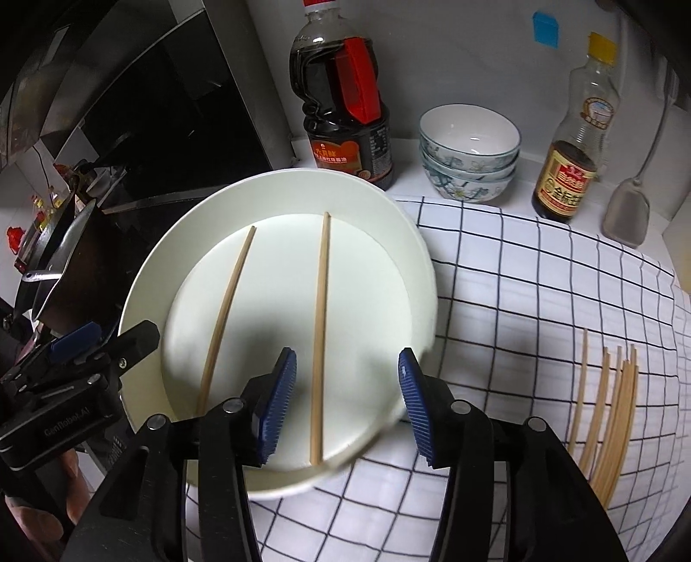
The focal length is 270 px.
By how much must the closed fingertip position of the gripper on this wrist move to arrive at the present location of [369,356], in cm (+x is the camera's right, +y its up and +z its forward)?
(1.7, -1.1, 7.4)

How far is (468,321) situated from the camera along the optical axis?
225 mm

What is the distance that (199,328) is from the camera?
0.24 meters

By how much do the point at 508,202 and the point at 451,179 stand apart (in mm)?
109

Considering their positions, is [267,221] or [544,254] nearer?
[544,254]

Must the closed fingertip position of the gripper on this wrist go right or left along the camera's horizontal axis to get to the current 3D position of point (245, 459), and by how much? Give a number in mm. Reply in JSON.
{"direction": "left", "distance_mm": 31}

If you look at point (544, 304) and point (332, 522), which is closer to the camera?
point (332, 522)

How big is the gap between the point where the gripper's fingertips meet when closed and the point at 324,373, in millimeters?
80

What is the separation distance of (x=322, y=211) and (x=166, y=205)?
0.40 m

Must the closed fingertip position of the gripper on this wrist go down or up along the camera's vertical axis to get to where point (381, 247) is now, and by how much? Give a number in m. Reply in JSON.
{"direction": "up", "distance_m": 0.082}

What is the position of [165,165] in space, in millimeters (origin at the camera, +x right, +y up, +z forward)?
(-337, 240, 366)

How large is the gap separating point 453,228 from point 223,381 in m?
0.28

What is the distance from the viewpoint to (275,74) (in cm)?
27.5

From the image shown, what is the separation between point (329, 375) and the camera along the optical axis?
20.1 centimetres

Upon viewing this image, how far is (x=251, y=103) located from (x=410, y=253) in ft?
0.93

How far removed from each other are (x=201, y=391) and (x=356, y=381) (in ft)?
0.47

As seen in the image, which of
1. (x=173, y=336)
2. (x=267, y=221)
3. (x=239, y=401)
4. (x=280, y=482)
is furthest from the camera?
(x=267, y=221)

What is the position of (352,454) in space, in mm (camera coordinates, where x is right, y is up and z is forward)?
(3, -84, 123)

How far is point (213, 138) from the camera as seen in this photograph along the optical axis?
0.995 ft

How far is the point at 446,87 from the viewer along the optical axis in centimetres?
24.4

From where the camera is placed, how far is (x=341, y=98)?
0.22 meters

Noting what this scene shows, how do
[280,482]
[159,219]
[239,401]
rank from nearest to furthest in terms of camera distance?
1. [239,401]
2. [280,482]
3. [159,219]

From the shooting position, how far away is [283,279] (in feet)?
0.83

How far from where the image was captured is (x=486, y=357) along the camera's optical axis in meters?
0.21

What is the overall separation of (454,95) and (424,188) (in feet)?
0.46

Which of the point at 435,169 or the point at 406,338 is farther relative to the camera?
the point at 435,169

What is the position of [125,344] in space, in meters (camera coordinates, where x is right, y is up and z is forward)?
(-0.116, -0.026, 0.102)
